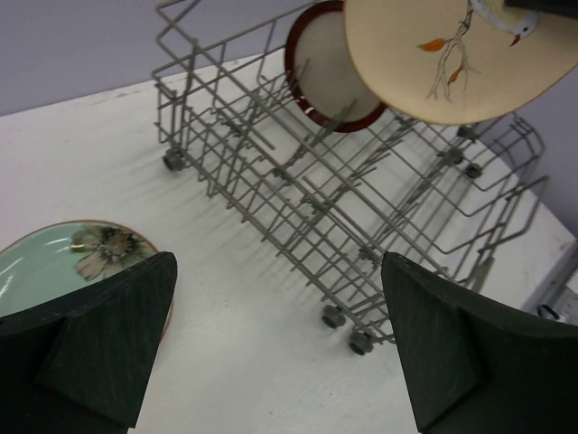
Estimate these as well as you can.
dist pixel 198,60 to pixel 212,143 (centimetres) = 17.8
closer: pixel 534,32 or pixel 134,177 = pixel 534,32
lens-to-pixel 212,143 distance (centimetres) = 57.7
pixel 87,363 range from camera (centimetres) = 8.6
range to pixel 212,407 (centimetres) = 41.7
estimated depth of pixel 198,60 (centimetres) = 63.4
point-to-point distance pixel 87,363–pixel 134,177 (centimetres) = 48.0
